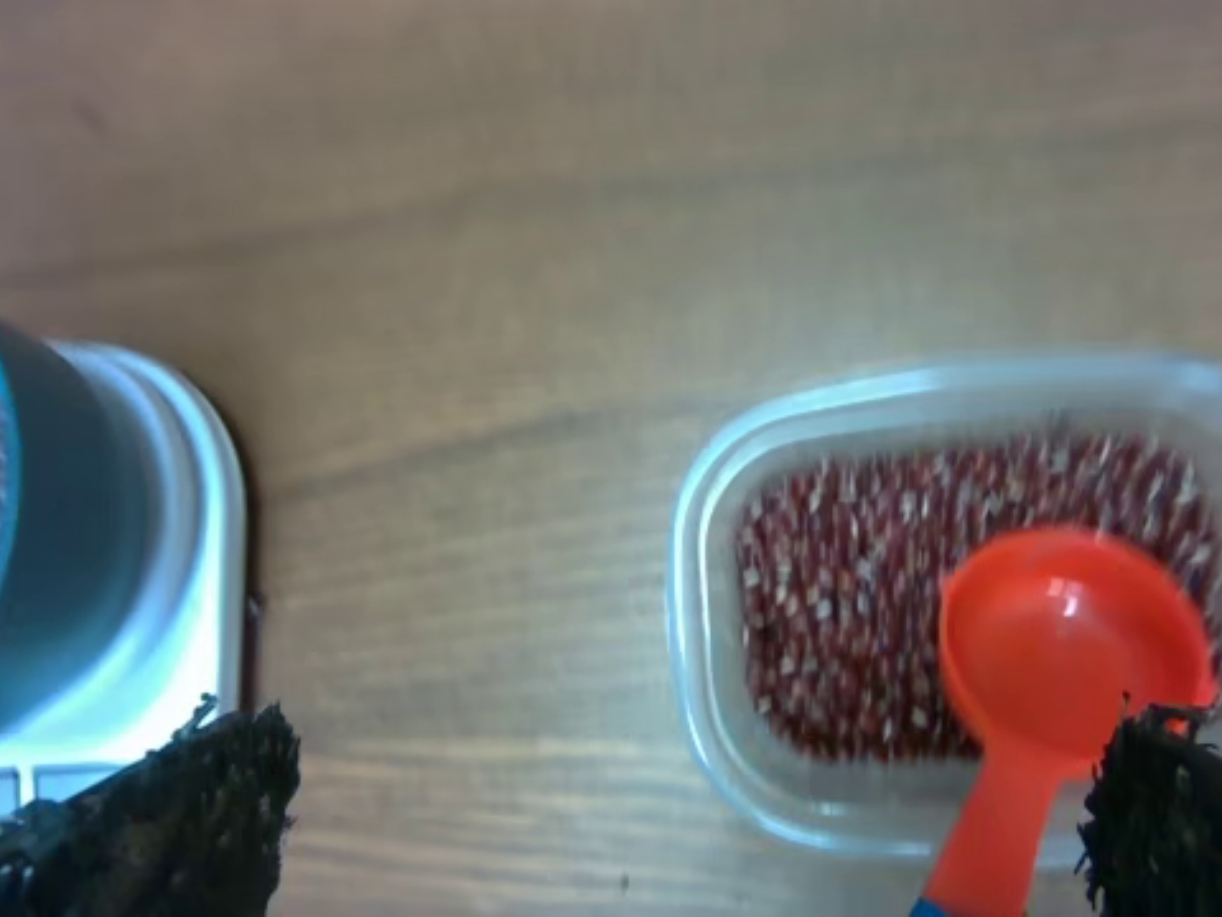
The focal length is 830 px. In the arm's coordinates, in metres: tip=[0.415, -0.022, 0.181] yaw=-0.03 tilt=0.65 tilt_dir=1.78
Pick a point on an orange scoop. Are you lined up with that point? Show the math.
Orange scoop: at (1070, 627)
Spot straight below the gripper: (796, 677)
Gap right in the image ~ 0.077 m
Gap up in the image ~ 0.015 m
Image right, in the arm's axes = (cos(yaw), sin(yaw)) = (cos(-0.03), sin(-0.03)) = (1.000, -0.030)
Image up, in the arm's axes = (-sin(yaw), cos(yaw)) = (0.030, 1.000)
Move = gap right * image right + gap up * image up = 0.077 * (1.000, -0.030) + 0.015 * (0.030, 1.000) = (0.077, 0.013) m
Goal = tip + move = (0.415, -0.022) + (0.077, 0.013) = (0.492, -0.009) m
Length of the move = sqrt(0.077**2 + 0.013**2) = 0.078 m
Lined up (within 0.02 m)? 0.078 >= 0.02, so no
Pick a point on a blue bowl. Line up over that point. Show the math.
Blue bowl: at (67, 538)
Spot straight below the gripper: (796, 677)
Gap right in the image ~ -0.210 m
Gap up in the image ~ 0.038 m
Image right, in the arm's axes = (cos(yaw), sin(yaw)) = (cos(-0.03), sin(-0.03)) = (1.000, -0.030)
Image up, in the arm's axes = (-sin(yaw), cos(yaw)) = (0.030, 1.000)
Move = gap right * image right + gap up * image up = -0.210 * (1.000, -0.030) + 0.038 * (0.030, 1.000) = (-0.209, 0.044) m
Goal = tip + move = (0.415, -0.022) + (-0.209, 0.044) = (0.206, 0.022) m
Length of the move = sqrt((-0.209)**2 + 0.044**2) = 0.214 m
Lined up to begin with (within 0.02 m)? 0.214 >= 0.02, so no
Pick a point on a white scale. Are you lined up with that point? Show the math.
White scale: at (169, 661)
Spot straight below the gripper: (796, 677)
Gap right in the image ~ -0.226 m
Gap up in the image ~ 0.000 m
Image right, in the arm's axes = (cos(yaw), sin(yaw)) = (cos(-0.03), sin(-0.03)) = (1.000, -0.030)
Image up, in the arm's axes = (-sin(yaw), cos(yaw)) = (0.030, 1.000)
Move = gap right * image right + gap up * image up = -0.226 * (1.000, -0.030) + 0.000 * (0.030, 1.000) = (-0.226, 0.007) m
Goal = tip + move = (0.415, -0.022) + (-0.226, 0.007) = (0.189, -0.015) m
Length of the move = sqrt((-0.226)**2 + 0.007**2) = 0.226 m
Lined up (within 0.02 m)? 0.226 >= 0.02, so no
